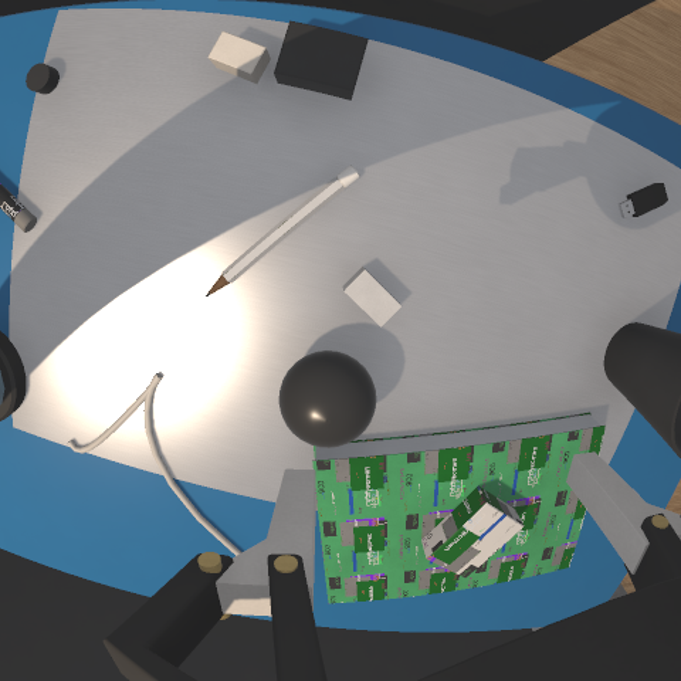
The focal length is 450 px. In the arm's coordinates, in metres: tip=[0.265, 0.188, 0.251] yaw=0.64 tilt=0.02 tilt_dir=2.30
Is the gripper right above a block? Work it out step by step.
Block: at (372, 297)
Going straight down, the gripper lands at: (376, 310)
Gap right in the picture ≈ -0.002 m
Gap up in the picture ≈ 0.009 m
Picture right, in the arm's axes = (cos(yaw), sin(yaw)) = (cos(0.64), sin(0.64)) = (0.802, 0.597)
Picture up, in the arm's axes = (-sin(yaw), cos(yaw)) = (-0.597, 0.802)
Move = gap right · picture right + gap up · picture up = -0.002 · (0.802, 0.597) + 0.009 · (-0.597, 0.802) = (-0.007, 0.006) m
Goal = tip + move = (0.265, 0.188) + (-0.007, 0.006) = (0.258, 0.194) m
Length of the move = √((-0.007)² + 0.006²) = 0.009 m
Lined up (within 0.02 m)? 0.009 < 0.02, so yes
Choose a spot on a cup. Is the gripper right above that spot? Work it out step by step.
Cup: at (664, 378)
Going straight down, the gripper lands at: (376, 310)
Gap right in the picture ≈ 0.196 m
Gap up in the picture ≈ -0.029 m
Picture right, in the arm's axes = (cos(yaw), sin(yaw)) = (cos(0.64), sin(0.64)) = (0.802, 0.597)
Picture up, in the arm's axes = (-sin(yaw), cos(yaw)) = (-0.597, 0.802)
Move = gap right · picture right + gap up · picture up = 0.196 · (0.802, 0.597) + (-0.029) · (-0.597, 0.802) = (0.175, 0.094) m
Goal = tip + move = (0.265, 0.188) + (0.175, 0.094) = (0.440, 0.282) m
Length of the move = √(0.175² + 0.094²) = 0.199 m
Lined up (within 0.02 m)? 0.199 ≥ 0.02, so no
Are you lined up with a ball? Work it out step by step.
Ball: at (328, 399)
Going straight down, the gripper lands at: (376, 310)
Gap right in the picture ≈ -0.033 m
Gap up in the picture ≈ -0.044 m
Picture right, in the arm's axes = (cos(yaw), sin(yaw)) = (cos(0.64), sin(0.64)) = (0.802, 0.597)
Picture up, in the arm's axes = (-sin(yaw), cos(yaw)) = (-0.597, 0.802)
Move = gap right · picture right + gap up · picture up = -0.033 · (0.802, 0.597) + (-0.044) · (-0.597, 0.802) = (0.000, -0.055) m
Goal = tip + move = (0.265, 0.188) + (0.000, -0.055) = (0.265, 0.133) m
Length of the move = √(0.000² + (-0.055)²) = 0.055 m
Lined up (within 0.02 m)? 0.055 ≥ 0.02, so no
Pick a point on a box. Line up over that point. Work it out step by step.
Box: at (471, 532)
Going straight down, the gripper lands at: (376, 310)
Gap right in the picture ≈ 0.080 m
Gap up in the picture ≈ -0.171 m
Picture right, in the arm's axes = (cos(yaw), sin(yaw)) = (cos(0.64), sin(0.64)) = (0.802, 0.597)
Picture up, in the arm's axes = (-sin(yaw), cos(yaw)) = (-0.597, 0.802)
Move = gap right · picture right + gap up · picture up = 0.080 · (0.802, 0.597) + (-0.171) · (-0.597, 0.802) = (0.166, -0.089) m
Goal = tip + move = (0.265, 0.188) + (0.166, -0.089) = (0.431, 0.099) m
Length of the move = √(0.166² + (-0.089)²) = 0.188 m
Lined up before the move (within 0.02 m)? 0.188 ≥ 0.02, so no
